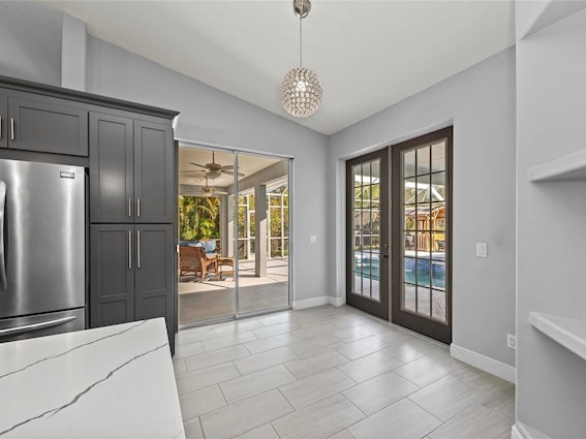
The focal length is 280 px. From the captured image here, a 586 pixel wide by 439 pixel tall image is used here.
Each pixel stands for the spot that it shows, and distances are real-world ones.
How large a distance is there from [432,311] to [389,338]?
0.56 metres

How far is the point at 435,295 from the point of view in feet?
9.84

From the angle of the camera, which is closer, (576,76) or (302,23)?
(576,76)

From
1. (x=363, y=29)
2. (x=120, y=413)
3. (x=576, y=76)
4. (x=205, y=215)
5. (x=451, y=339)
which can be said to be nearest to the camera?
(x=120, y=413)

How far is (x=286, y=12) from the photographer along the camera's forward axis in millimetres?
2252

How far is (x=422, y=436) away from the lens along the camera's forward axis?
168 cm

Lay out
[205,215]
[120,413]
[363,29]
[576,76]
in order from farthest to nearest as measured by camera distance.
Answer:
[205,215]
[363,29]
[576,76]
[120,413]

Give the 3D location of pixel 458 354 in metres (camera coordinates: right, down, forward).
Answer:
(1.56, 1.27, 2.60)

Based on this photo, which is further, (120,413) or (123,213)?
(123,213)

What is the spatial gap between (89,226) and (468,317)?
11.2 feet

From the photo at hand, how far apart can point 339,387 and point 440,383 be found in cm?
82

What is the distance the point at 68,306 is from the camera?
2118 millimetres

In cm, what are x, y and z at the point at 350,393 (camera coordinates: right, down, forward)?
(44, 132, 211)

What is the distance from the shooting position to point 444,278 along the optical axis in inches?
114

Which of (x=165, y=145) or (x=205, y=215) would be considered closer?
(x=165, y=145)

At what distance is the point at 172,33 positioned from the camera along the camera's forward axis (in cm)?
273

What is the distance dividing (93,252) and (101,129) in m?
1.04

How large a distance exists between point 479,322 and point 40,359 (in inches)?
116

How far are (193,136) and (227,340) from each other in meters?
2.44

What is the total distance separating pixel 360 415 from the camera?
1.86m

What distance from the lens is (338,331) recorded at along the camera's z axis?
3327 mm

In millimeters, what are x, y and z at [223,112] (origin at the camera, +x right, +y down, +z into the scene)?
(-904, -1413, 3671)

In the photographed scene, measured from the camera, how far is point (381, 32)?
2.31 meters
